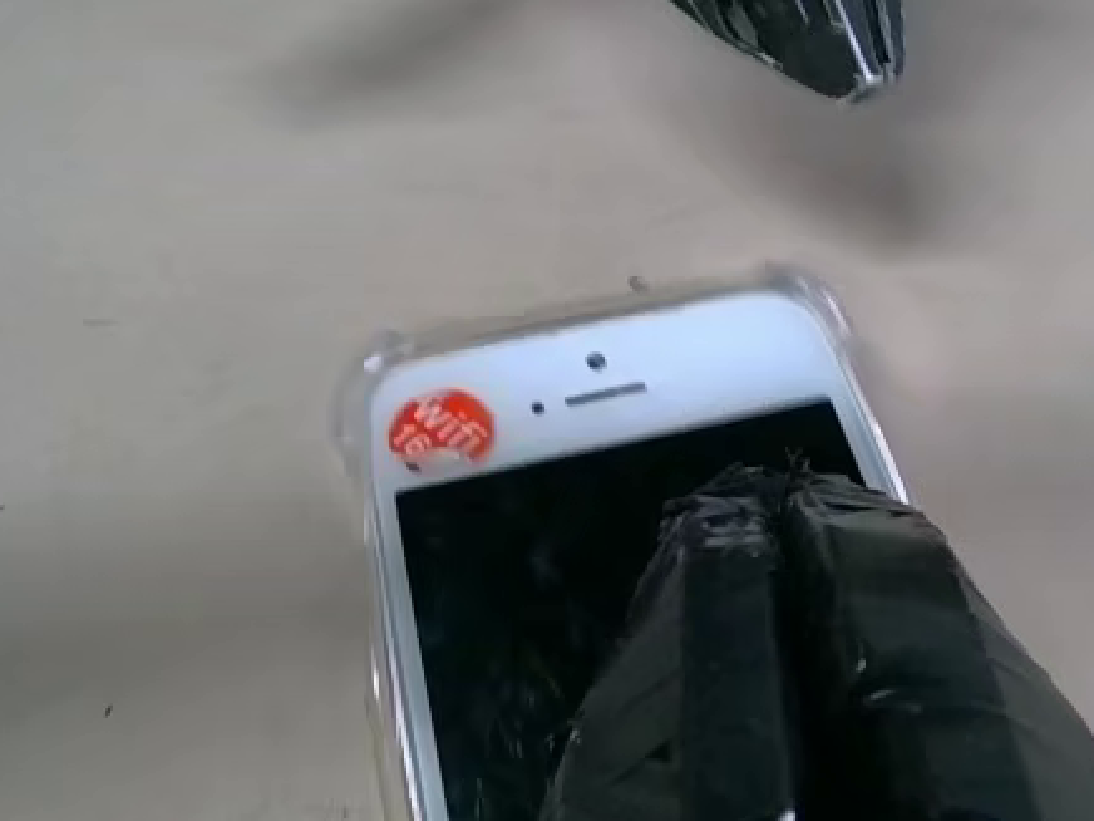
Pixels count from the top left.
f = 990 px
- Guess how far the round red paper sticker at 442,425 is from the lens. In mm, please.
- The round red paper sticker at 442,425 sits about 111 millimetres away.
- How long is the round red paper sticker at 442,425 from one end to the other in mm?
- 11 millimetres or so.
